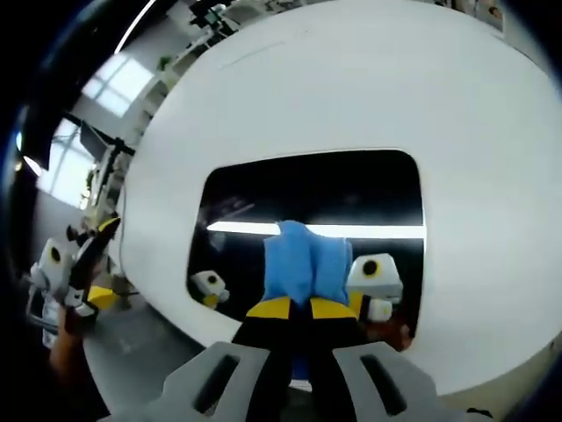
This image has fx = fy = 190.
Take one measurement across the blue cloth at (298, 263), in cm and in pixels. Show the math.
Actual span: about 5.4 cm
Edges: (265, 261), (349, 267)
Apparent span = sqrt((349 - 265)^2 + (267 - 261)^2) = 84 px
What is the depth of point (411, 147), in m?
0.132
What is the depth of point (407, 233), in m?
0.111
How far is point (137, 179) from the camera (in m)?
0.399
